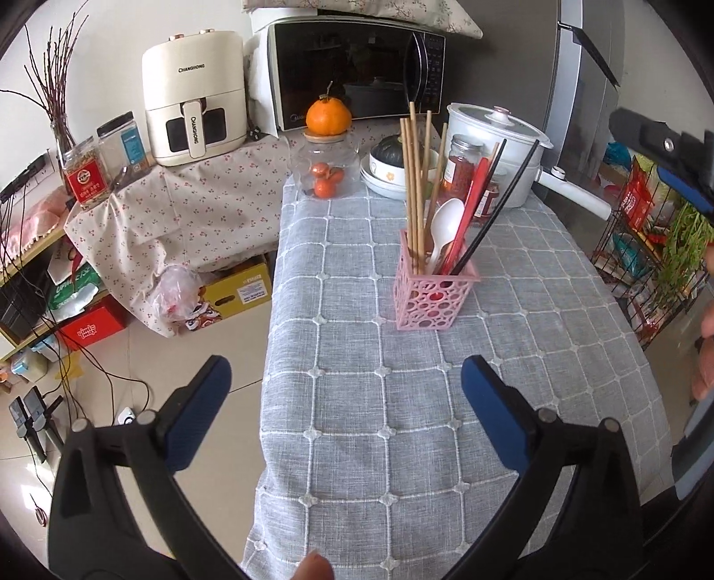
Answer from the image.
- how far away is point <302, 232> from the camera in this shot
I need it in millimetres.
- 444 mm
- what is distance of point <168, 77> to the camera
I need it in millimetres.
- 333 mm
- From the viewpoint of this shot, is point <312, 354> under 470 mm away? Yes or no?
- yes
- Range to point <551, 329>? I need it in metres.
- 0.307 m
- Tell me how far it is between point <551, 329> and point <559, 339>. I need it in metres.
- 0.020 m
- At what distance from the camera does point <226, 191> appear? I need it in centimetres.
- 54.8 cm
